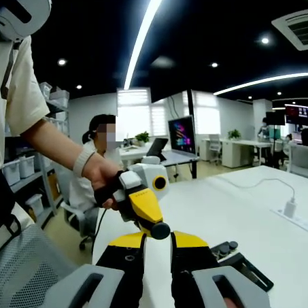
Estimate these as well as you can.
Comparing the small dark rubber stopper at pixel (160, 230) with point (207, 181), the object at greater depth is point (207, 181).
The segment joining the small dark rubber stopper at pixel (160, 230) and point (72, 270) has a length of 232 mm.
Between point (145, 113) and point (72, 270), the one that lies farther from the camera is point (145, 113).
The estimated depth of point (54, 93) from the camera is 2209 mm.
The distance from the camera to point (158, 278) is 199 mm.
